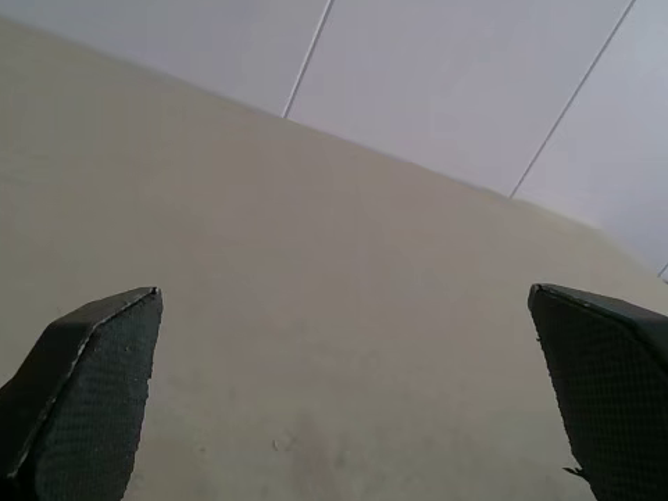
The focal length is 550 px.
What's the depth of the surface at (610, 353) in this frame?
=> Roughly 8.2 centimetres from the viewpoint.
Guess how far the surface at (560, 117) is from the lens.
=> Looks like 81.9 centimetres.
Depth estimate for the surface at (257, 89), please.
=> It's about 68.2 centimetres away.
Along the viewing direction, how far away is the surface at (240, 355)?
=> Maybe 25.2 centimetres.
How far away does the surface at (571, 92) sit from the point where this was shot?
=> Maybe 80.2 centimetres.
